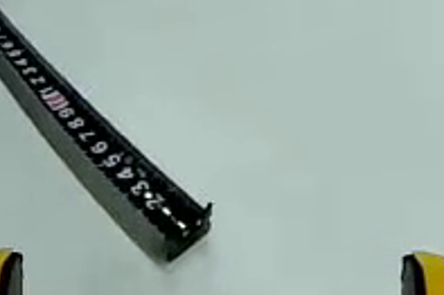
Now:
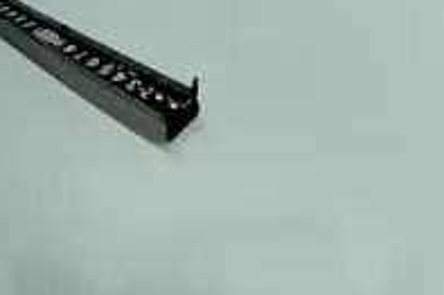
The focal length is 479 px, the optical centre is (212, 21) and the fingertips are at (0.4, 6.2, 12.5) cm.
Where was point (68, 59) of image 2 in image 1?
[72, 138]
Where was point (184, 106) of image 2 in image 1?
[192, 226]
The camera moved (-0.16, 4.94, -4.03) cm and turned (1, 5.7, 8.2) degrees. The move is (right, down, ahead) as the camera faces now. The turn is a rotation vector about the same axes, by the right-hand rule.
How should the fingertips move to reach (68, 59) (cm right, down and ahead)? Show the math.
In image 1: (72, 138)
Lens distortion: significant, but it mostly cancels in the depth
Corrected for the turn = (72, 138) rotated by (-1, -5.7, -8.2) degrees = (38, 174)
Disparity in y = 174 - 59 = 115 px
Pixels from centre = 174 - 21 = 153 px
Depth = (focal length * move down - pixels from centre * move ahead) / disparity = (479 * 4.94 - 153 * (-4.03)) / 115 = (2366.26 - (-616.59)) / 115 = 2982.85 / 115 = 25.9 cm
Right of the camera: about -8.1 cm
Down from the camera: about 2.1 cm
Offset = (right, down, depth) - fingertips = (-8.1, 2.1, 25.9) - (0.4, 6.2, 12.5) = (-8.5, -4.1, 13.4) cm
Is that point where the fingertips would close? no
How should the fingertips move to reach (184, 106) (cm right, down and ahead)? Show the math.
In image 1: (192, 226)
Lens distortion: too large to triangulate
Depth: about 22.7 cm
Right of the camera = (x - centre x) * depth / focal length = (184 - 212) * 22.7 / 479 = -1.3 cm
Down from the camera = (y - centre y) * depth / focal length = (106 - 21) * 22.7 / 479 = 4.0 cm
Offset = (right, down, depth) - fingertips = (-1.3, 4.0, 22.7) - (0.4, 6.2, 12.5) = (-1.7, -2.2, 10.2) cm
Is that point where the fingertips would close? no
